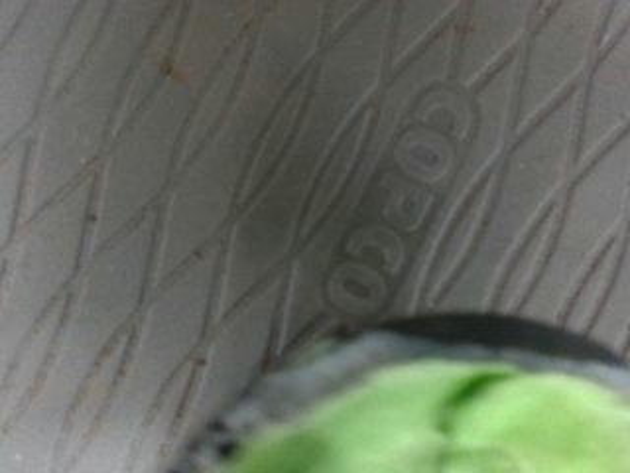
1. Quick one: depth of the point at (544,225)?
8.4 centimetres from the camera.
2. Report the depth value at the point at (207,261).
Maybe 8.3 centimetres.
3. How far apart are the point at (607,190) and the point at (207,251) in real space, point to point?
Estimated: 5.6 centimetres.
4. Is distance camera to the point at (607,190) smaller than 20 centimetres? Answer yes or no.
Yes.
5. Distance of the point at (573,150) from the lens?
I'd say 8.4 centimetres.
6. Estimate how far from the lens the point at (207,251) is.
The camera is 8.3 centimetres from the point at (207,251).
